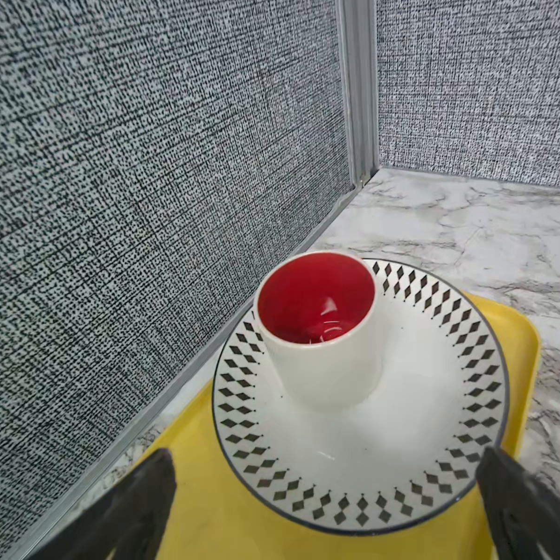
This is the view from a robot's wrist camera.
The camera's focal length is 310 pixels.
**Determine the displacement, expressed in the gripper frame, that brings the fingertips to the flat yellow tray at [213, 513].**
Left by 6.9 centimetres; down by 12.4 centimetres; forward by 5.4 centimetres.

**From the wrist camera view, how far is the diamond-edged plate at [421, 437] from the fingertips?**
13.6 centimetres.

**Distance, please: fingertips to the white cup at [325, 358].**
8.3 centimetres.

